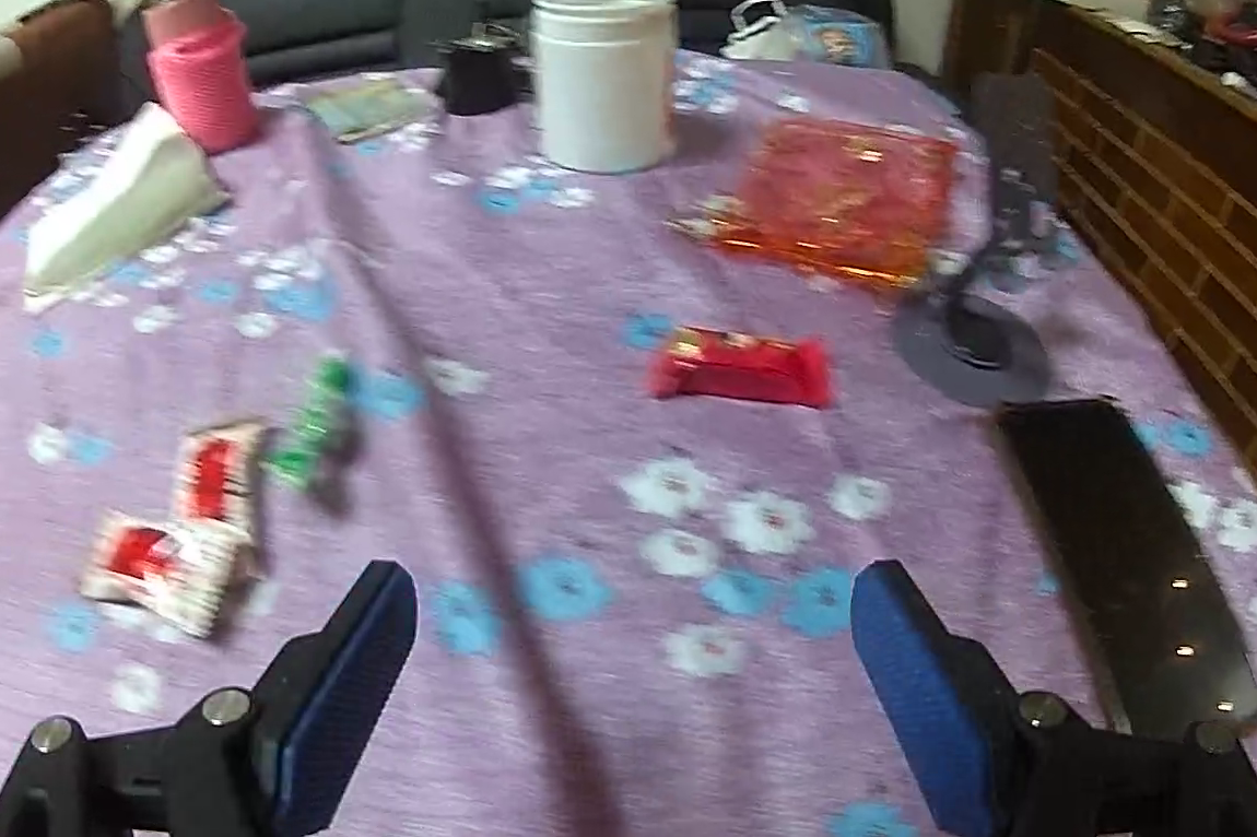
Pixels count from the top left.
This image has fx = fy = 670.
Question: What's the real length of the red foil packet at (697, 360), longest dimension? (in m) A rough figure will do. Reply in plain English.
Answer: The real-world length of the red foil packet at (697, 360) comes to approximately 0.07 meters.

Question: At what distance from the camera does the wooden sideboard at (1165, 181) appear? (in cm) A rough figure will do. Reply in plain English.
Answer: The wooden sideboard at (1165, 181) appears at a camera distance of 68 centimeters.

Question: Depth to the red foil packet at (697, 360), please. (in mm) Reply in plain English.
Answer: The red foil packet at (697, 360) appears at a camera distance of 254 millimeters.

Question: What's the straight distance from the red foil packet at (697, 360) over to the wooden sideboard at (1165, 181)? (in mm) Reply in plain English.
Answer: In the real scene, the red foil packet at (697, 360) and the wooden sideboard at (1165, 181) are separated by 877 millimeters, point to point.

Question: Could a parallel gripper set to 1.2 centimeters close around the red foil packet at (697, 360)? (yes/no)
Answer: No.

